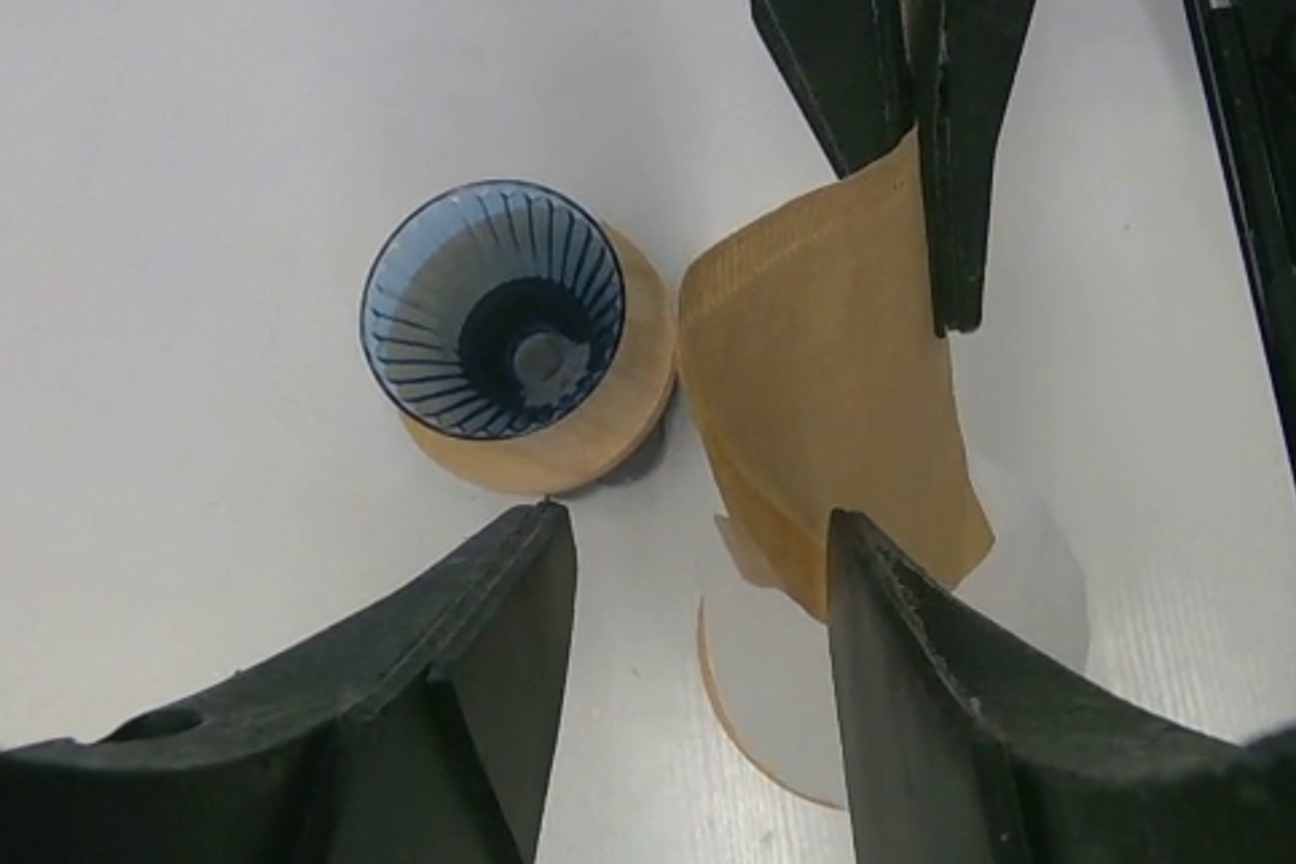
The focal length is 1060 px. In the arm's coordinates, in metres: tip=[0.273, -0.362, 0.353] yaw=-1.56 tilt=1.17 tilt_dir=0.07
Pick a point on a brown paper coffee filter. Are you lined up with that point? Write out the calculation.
Brown paper coffee filter: at (811, 355)
Where the gripper would land, going straight down: (787, 609)
Gap right in the picture ≈ 0.016 m
Gap up in the picture ≈ 0.028 m
Picture right, in the arm's axes = (cos(yaw), sin(yaw)) = (cos(-1.56), sin(-1.56)) = (0.011, -1.000)
Picture up, in the arm's axes = (-sin(yaw), cos(yaw)) = (1.000, 0.011)
Move = gap right × picture right + gap up × picture up = 0.016 × (0.011, -1.000) + 0.028 × (1.000, 0.011) = (0.028, -0.016) m
New position = tip + move = (0.273, -0.362) + (0.028, -0.016) = (0.301, -0.378) m
Length of the move = √(0.028² + (-0.016)²) = 0.032 m
Lined up (within 0.02 m)? 0.032 ≥ 0.02, so no
